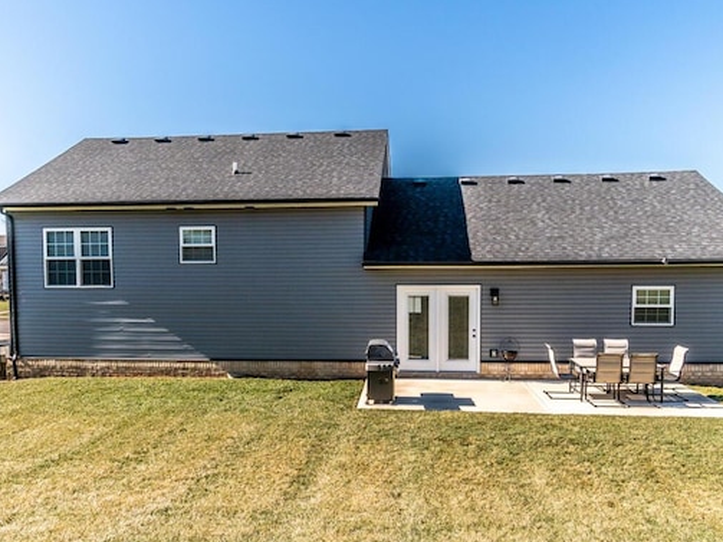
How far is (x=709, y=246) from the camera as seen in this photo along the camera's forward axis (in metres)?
9.54

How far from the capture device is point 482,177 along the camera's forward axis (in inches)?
533

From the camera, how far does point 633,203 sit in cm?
1148

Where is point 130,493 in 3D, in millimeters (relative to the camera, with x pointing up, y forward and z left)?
(-2557, 5044, 2640)

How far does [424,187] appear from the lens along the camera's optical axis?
13.4m

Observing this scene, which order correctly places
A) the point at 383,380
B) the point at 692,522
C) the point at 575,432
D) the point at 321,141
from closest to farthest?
1. the point at 692,522
2. the point at 575,432
3. the point at 383,380
4. the point at 321,141

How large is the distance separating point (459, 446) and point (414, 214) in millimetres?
7241

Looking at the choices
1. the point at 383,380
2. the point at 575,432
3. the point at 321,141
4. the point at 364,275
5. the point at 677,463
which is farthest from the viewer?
the point at 321,141

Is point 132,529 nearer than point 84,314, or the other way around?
point 132,529

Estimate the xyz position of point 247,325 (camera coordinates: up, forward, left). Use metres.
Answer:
(-1.36, 10.72, 2.81)

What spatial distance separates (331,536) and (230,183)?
9267 millimetres

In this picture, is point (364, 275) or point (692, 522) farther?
point (364, 275)

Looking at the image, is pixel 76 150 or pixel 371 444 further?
pixel 76 150

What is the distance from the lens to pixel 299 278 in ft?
34.5

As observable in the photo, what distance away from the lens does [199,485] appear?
520 centimetres

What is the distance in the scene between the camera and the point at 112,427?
7.33 metres

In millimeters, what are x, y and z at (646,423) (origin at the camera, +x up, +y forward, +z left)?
(-2632, 6946, -4937)

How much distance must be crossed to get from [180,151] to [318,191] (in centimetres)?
591

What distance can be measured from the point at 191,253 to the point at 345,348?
4.56 metres

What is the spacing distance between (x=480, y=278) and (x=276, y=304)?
5.11m

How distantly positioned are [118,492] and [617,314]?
403 inches

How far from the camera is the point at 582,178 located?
1281cm

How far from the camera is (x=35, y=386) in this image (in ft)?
33.7
